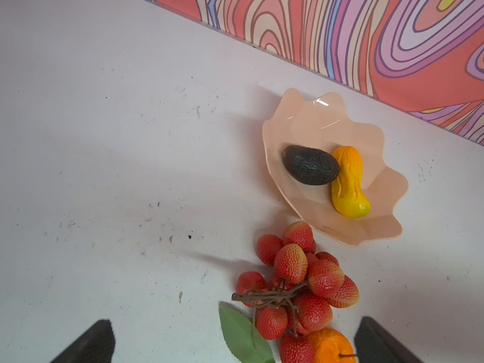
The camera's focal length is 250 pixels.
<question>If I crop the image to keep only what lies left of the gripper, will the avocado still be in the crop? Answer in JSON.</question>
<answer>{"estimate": "no"}</answer>
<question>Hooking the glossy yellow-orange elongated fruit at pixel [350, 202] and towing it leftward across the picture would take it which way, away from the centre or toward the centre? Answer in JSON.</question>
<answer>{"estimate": "toward the centre"}</answer>
